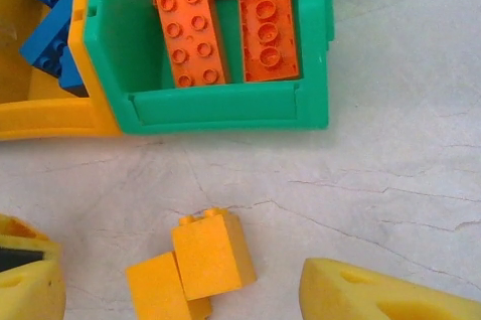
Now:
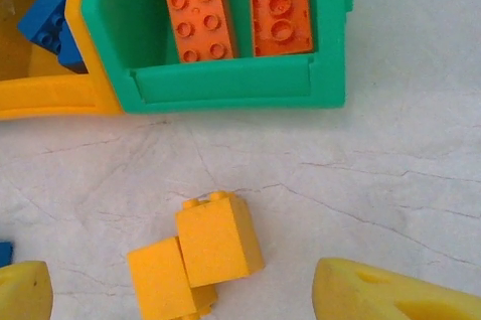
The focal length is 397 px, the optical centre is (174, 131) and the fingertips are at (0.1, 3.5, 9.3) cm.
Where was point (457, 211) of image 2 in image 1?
[433, 225]
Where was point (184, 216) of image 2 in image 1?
[180, 232]
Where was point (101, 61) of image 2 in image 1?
[101, 85]
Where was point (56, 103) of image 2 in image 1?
[57, 124]
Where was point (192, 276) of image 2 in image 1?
[188, 289]
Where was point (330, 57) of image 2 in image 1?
[314, 84]
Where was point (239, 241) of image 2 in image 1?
[233, 255]
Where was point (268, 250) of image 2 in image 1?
[260, 263]
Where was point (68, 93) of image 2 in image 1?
[69, 115]
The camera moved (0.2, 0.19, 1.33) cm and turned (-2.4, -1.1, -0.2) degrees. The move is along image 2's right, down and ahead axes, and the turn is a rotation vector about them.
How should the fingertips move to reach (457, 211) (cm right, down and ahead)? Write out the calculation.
Match in image 1: (433, 225)
Lens distortion: small
Corrected for the turn = (433, 225) rotated by (2.4, 1.1, 0.2) degrees = (441, 210)
Shift in x = 441 − 457 = -16 px
Pixels from centre = 441 − 174 = 267 px
Depth = (focal length × move right − pixels from centre × move ahead) / shift = (397 × 0.2 − 267 × 1.33) / (-16) = (79.4 − 355.11) / (-16) = -275.71 / (-16) = 17.2 cm
Right of the camera = (x − centre x) × depth / focal length = (457 − 174) × 17.2 / 397 = 12.3 cm
Down from the camera = (y − centre y) × depth / focal length = (211 − 131) × 17.2 / 397 = 3.5 cm
Offset = (right, down, depth) − fingertips = (12.3, 3.5, 17.2) − (0.1, 3.5, 9.3) = (12.2, 0.0, 7.9) cm
Between the fingers? no
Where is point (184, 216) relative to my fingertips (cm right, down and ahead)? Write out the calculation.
Match in image 1: (180, 232)
Lens distortion: small
Corrected for the turn = (180, 232) rotated by (2.4, 1.1, 0.2) degrees = (187, 215)
Shift in x = 187 − 184 = 3 px, too small to triangulate
Depth by eye ≈ 20.5 cm
Right of the camera = (x − centre x) × depth / focal length = (184 − 174) × 20.5 / 397 = 0.5 cm
Down from the camera = (y − centre y) × depth / focal length = (216 − 131) × 20.5 / 397 = 4.4 cm
Offset = (right, down, depth) − fingertips = (0.5, 4.4, 20.5) − (0.1, 3.5, 9.3) = (0.4, 0.9, 11.2) cm
Between the fingers? no
